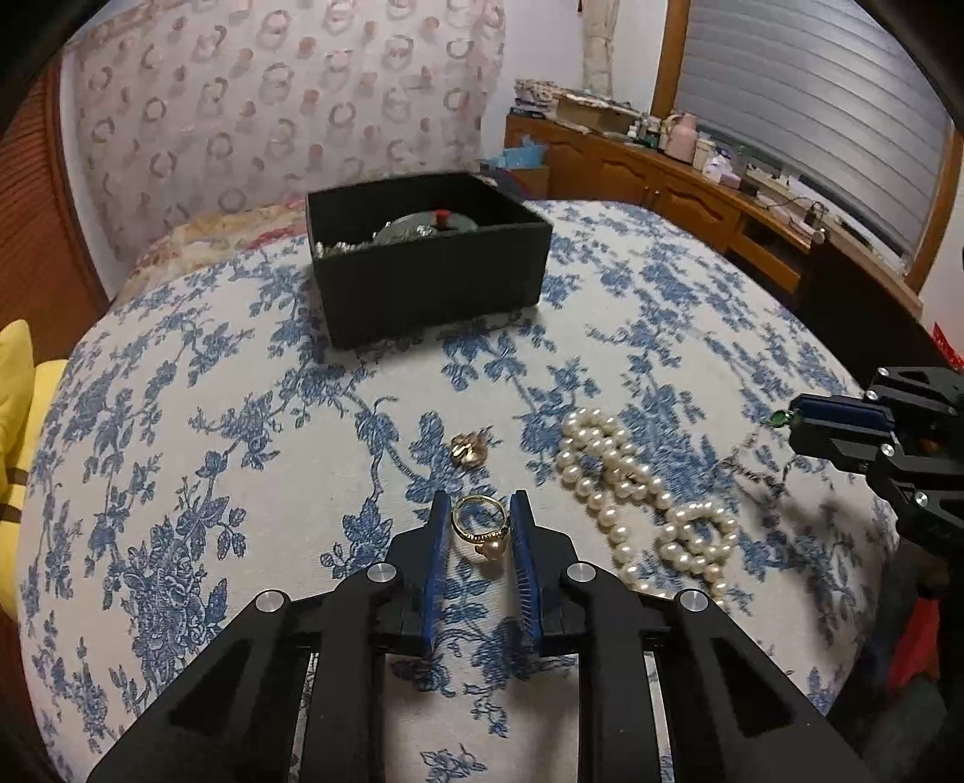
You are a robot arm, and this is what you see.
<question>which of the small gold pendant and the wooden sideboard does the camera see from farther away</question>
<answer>the wooden sideboard</answer>
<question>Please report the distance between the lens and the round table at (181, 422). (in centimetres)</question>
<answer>approx. 14.8 cm</answer>
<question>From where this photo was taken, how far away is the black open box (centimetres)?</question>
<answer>approx. 16.6 cm</answer>
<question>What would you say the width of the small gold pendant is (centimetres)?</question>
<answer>approx. 1.6 cm</answer>
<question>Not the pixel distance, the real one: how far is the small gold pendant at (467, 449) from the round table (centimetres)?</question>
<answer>approx. 15.3 cm</answer>
